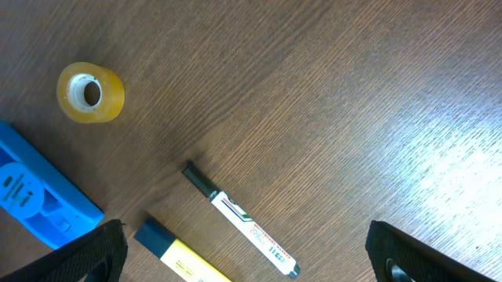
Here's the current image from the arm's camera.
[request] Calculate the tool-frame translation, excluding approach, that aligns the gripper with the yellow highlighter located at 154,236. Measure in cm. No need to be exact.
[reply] Left by 9 centimetres, down by 11 centimetres.
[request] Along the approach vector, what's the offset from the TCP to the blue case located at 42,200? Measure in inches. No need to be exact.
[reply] Roughly 5 inches.
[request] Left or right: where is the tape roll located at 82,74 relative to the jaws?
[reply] Left.
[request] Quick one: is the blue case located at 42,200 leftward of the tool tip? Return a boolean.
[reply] True
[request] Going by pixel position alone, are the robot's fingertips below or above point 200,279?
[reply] Above.
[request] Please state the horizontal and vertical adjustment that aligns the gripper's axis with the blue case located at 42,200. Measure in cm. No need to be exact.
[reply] Left by 19 centimetres, down by 8 centimetres.
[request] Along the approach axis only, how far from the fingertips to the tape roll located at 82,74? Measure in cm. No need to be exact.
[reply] Roughly 16 centimetres.
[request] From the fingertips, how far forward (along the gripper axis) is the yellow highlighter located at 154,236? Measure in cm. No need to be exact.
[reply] Roughly 10 centimetres.
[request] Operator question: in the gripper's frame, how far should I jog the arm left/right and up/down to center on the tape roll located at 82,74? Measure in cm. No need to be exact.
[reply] Left by 15 centimetres, up by 3 centimetres.
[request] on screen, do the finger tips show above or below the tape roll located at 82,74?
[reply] Below.
